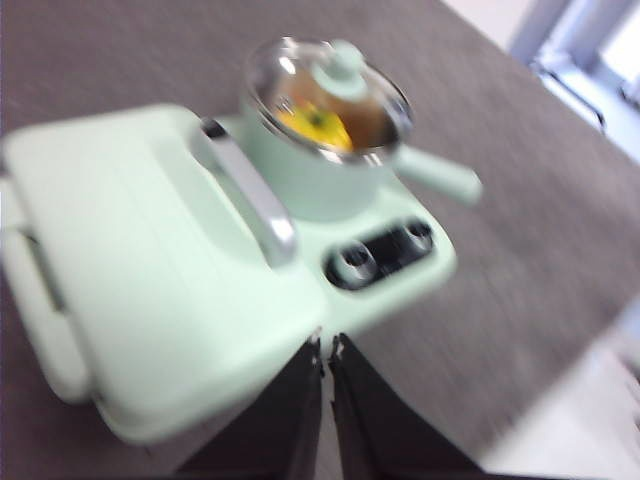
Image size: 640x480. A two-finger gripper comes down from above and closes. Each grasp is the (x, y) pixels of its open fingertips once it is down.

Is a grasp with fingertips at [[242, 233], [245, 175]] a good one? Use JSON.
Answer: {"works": false, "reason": "finger_hits_object"}

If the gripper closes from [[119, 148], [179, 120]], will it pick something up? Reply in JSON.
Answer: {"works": false, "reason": "misses"}

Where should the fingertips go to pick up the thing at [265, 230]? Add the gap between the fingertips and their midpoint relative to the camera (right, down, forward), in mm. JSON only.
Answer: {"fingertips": [[223, 237], [294, 215]], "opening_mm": 63, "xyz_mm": [-53, -12, 361]}

